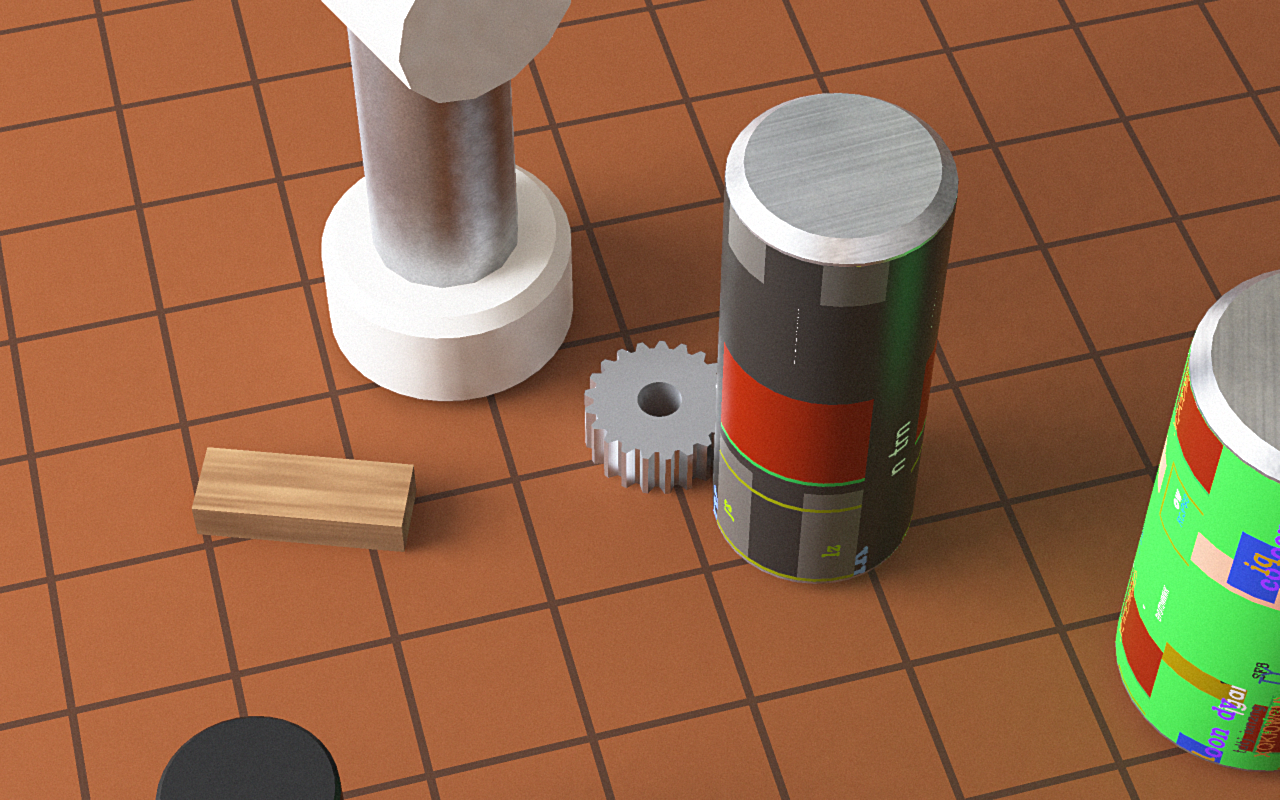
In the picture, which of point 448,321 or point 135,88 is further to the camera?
point 135,88

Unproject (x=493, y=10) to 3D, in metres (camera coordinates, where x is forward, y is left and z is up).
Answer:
(0.623, 0.035, 0.092)

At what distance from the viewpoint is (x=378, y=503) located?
69.0cm

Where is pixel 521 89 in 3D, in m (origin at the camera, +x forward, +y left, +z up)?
(0.800, 0.036, 0.094)

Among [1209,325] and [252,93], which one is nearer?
[1209,325]

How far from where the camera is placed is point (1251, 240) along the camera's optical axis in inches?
30.02

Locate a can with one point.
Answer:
(828, 331)

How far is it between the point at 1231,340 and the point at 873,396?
0.287 ft

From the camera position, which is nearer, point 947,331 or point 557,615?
point 557,615

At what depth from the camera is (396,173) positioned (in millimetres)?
673

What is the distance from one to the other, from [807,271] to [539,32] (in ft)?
0.329

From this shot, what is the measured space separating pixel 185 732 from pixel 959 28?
0.330m

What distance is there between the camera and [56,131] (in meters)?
0.789

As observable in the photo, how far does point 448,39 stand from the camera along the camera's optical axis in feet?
2.033

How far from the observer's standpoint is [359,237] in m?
0.716

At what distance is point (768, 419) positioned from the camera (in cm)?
63.6

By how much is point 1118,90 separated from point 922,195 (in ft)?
0.750

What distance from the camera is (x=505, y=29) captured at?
63.1 cm
